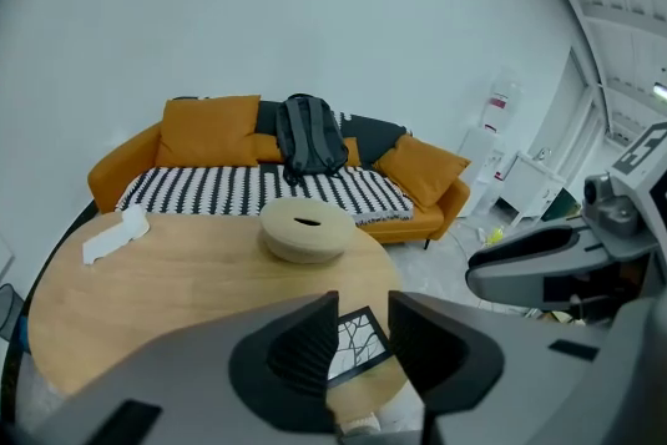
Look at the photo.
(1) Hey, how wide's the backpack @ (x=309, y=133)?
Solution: Approximately 32.5 cm
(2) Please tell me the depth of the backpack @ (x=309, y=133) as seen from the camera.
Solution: Approximately 91.3 cm
